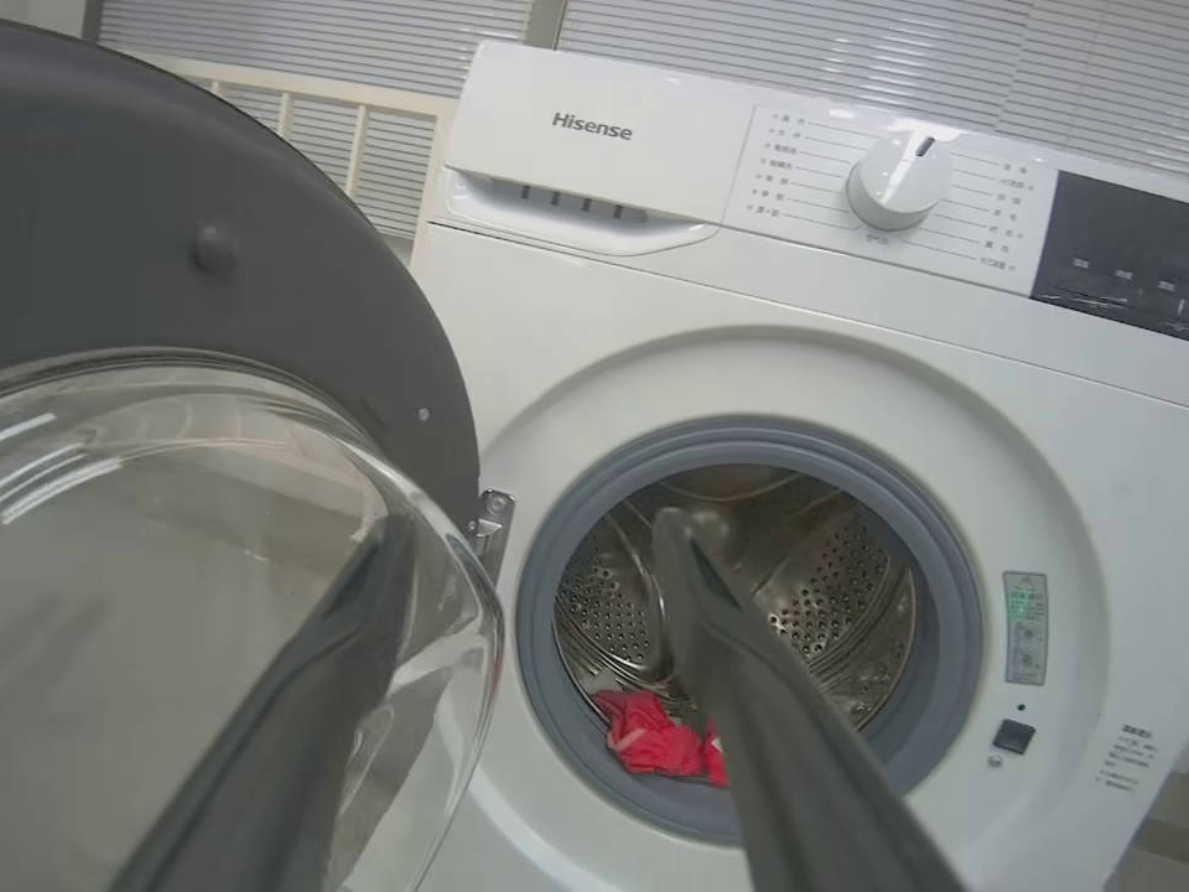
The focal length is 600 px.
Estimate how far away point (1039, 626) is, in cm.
40.7
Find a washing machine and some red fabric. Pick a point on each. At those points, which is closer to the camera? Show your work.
Washing machine: pixel (932, 345), depth ≈ 37.7 cm
Red fabric: pixel (657, 747), depth ≈ 52.2 cm
Compare the depths: 37.7 < 52.2
Closer to the camera: washing machine
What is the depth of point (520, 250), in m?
0.43
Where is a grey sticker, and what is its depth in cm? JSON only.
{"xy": [1024, 584], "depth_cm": 40.5}
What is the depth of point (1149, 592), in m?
0.37
